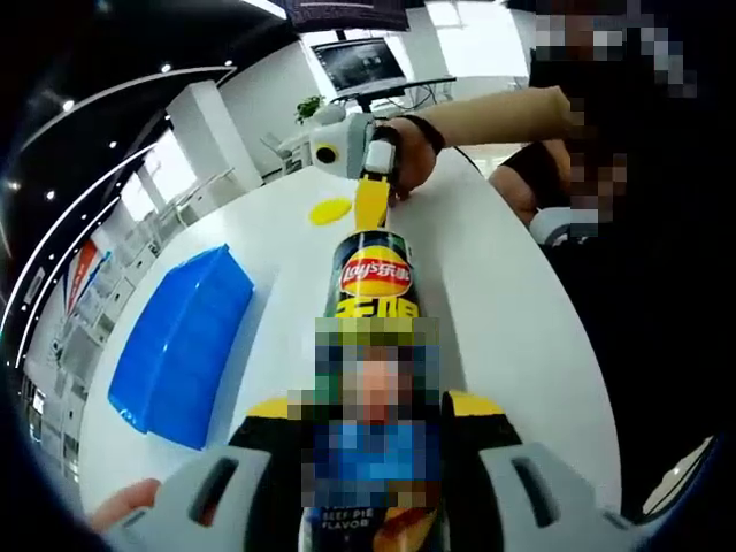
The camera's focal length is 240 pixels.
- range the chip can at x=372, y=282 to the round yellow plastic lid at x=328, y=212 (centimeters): 27.8
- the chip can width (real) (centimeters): 5.1
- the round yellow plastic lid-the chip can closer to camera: chip can
